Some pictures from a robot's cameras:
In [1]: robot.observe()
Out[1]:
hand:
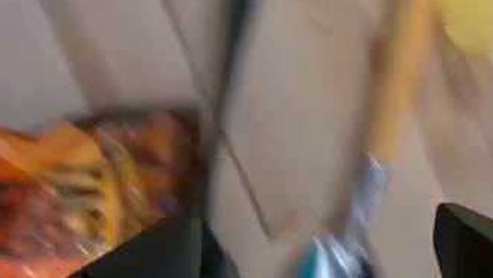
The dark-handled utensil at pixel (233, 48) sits 21 cm from the camera.
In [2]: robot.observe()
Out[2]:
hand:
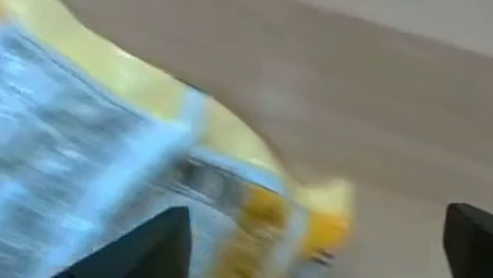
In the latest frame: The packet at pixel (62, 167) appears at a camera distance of 12 cm.
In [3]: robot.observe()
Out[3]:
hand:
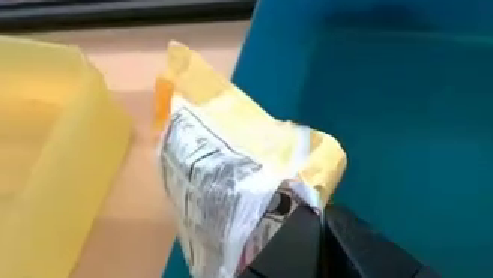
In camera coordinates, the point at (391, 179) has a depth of 25 cm.
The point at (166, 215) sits 29 cm from the camera.
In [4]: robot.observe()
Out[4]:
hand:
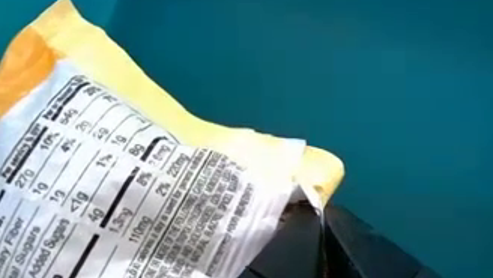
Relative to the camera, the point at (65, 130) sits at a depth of 11 cm.
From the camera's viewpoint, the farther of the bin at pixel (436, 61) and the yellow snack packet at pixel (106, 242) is the bin.
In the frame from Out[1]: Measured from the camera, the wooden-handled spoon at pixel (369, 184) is 22 cm away.
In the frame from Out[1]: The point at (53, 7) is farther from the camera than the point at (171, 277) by 11 cm.
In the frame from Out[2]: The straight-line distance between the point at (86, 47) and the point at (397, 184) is 9 cm.
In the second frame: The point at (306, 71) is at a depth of 14 cm.
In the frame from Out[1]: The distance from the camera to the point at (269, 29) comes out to 22 cm.
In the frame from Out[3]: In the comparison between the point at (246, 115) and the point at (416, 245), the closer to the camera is the point at (246, 115).
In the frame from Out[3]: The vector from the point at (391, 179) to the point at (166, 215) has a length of 13 cm.
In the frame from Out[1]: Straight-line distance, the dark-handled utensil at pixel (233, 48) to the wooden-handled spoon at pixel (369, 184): 9 cm.
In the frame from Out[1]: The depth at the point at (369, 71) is 23 cm.
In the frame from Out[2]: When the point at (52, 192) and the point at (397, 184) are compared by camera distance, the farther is the point at (397, 184).
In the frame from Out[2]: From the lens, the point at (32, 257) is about 12 cm away.
